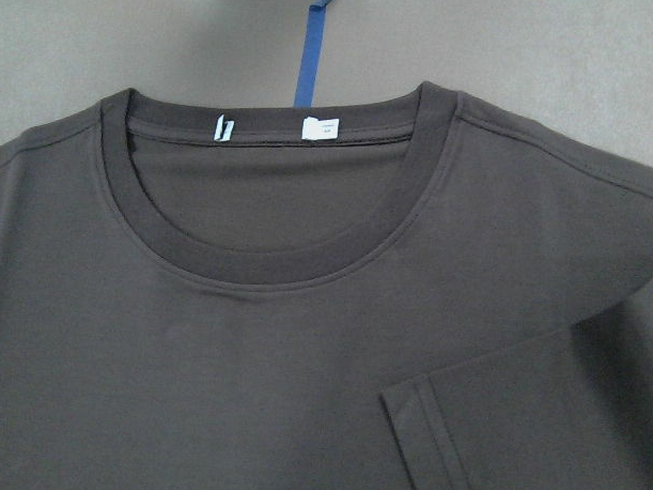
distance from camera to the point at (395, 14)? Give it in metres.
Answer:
Roughly 0.278 metres from the viewpoint.
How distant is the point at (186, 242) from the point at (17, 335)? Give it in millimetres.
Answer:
Best guess: 104 millimetres.
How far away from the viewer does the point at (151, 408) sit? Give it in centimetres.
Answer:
It's 24.2 centimetres away.
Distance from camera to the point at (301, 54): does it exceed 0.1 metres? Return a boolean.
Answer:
true
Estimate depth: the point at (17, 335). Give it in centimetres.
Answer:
About 26.5 centimetres from the camera.
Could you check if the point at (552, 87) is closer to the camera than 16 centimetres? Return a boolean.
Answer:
false
